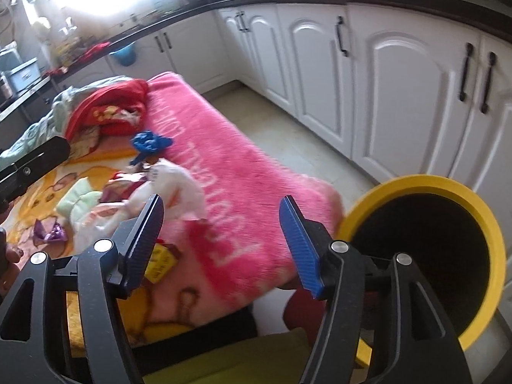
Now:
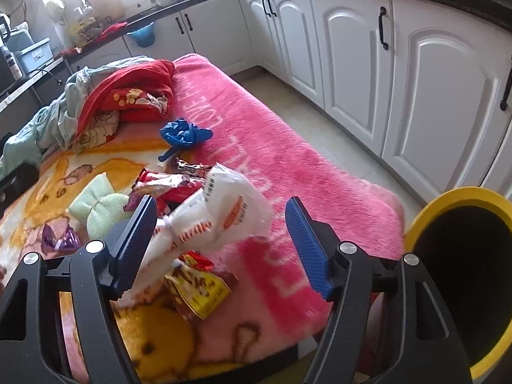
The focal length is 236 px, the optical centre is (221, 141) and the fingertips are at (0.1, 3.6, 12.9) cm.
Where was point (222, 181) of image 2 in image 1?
[163, 171]
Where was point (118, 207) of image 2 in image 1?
[94, 201]
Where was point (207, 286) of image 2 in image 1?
[154, 253]
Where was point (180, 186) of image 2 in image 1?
[140, 181]
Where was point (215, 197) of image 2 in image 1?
[159, 184]
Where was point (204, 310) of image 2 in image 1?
[155, 275]
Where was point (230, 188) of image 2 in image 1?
[170, 177]
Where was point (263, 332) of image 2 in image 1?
[201, 295]
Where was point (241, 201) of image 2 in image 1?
[178, 186]
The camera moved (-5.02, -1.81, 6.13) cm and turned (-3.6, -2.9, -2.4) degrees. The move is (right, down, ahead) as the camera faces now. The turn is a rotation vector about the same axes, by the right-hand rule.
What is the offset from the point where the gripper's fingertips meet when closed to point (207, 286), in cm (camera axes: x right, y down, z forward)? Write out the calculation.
Same point in image 1: (154, 253)
Lens distortion: too large to triangulate
Depth ≈ 16.2 cm
Right of the camera ≈ -1.1 cm
Down from the camera ≈ 11.5 cm
From the fingertips = (right, down, depth) − fingertips = (-1.1, 11.5, 16.2) − (0.1, 3.6, 12.9) = (-1.2, 7.9, 3.3) cm
Between the fingers? no
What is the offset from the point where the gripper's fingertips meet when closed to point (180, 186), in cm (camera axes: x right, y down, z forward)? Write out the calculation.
Same point in image 1: (140, 181)
Lens distortion: too large to triangulate
Depth ≈ 24.8 cm
Right of the camera ≈ -4.4 cm
Down from the camera ≈ 4.9 cm
From the fingertips = (right, down, depth) − fingertips = (-4.4, 4.9, 24.8) − (0.1, 3.6, 12.9) = (-4.5, 1.3, 11.9) cm
Between the fingers? no
